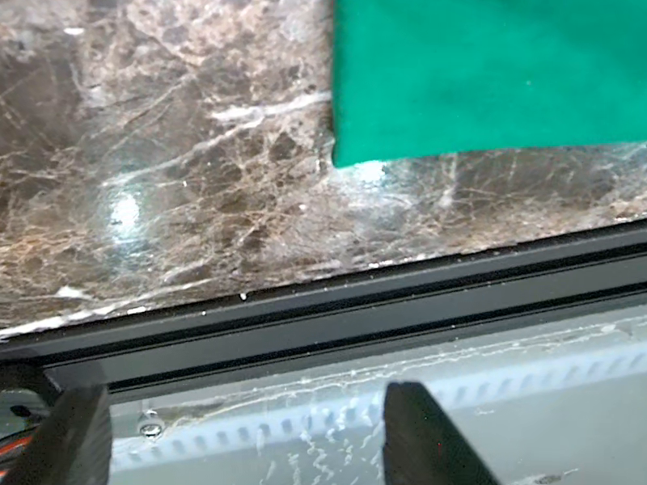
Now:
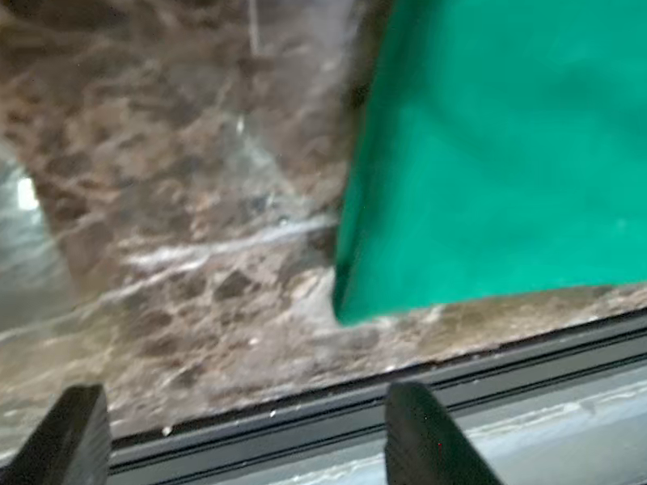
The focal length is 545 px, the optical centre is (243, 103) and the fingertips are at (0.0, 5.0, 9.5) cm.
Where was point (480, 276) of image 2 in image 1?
[434, 130]
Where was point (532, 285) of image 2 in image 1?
[479, 142]
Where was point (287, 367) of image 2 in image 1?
[332, 241]
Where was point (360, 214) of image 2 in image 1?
[336, 66]
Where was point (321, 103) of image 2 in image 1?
out of view
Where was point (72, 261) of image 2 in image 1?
[176, 112]
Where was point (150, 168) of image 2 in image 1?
[222, 40]
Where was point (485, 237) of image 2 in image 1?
[427, 92]
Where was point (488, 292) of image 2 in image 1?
[447, 149]
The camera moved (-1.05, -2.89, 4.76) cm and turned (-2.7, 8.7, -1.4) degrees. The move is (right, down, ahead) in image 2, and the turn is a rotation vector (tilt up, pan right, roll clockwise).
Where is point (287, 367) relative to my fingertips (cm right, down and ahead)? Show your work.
In image 1: (332, 241)
Lens distortion: small
Corrected for the turn = (332, 241) rotated by (2.7, -8.7, 1.4) degrees = (245, 213)
Parallax in y = 213 - 367 = -154 px
Pixels from centre = 213 - 103 = 110 px
Depth = (focal length * move down - pixels from centre * move ahead) / parallax = (545 * (-2.89) - 110 * 4.76) / (-154) = (-1575.05 - 523.6) / (-154) = -2098.65 / (-154) = 13.6 cm
Right of the camera: about 1.1 cm
Down from the camera: about 6.2 cm
Offset = (right, down, depth) - fingertips = (1.1, 6.2, 13.6) - (0.0, 5.0, 9.5) = (1.1, 1.2, 4.1) cm
Between the fingers? no
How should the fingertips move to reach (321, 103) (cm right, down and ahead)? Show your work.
In image 1: out of view, so can't triangulate
Estimated depth: about 7.6 cm
Right of the camera = (x - centre x) * depth / focal length = (321 - 243) * 7.6 / 545 = 1.1 cm
Down from the camera = (y - centre y) * depth / focal length = (103 - 103) * 7.6 / 545 = 0.0 cm
Offset = (right, down, depth) - fingertips = (1.1, 0.0, 7.6) - (0.0, 5.0, 9.5) = (1.1, -5.0, -1.9) cm
Between the fingers? no
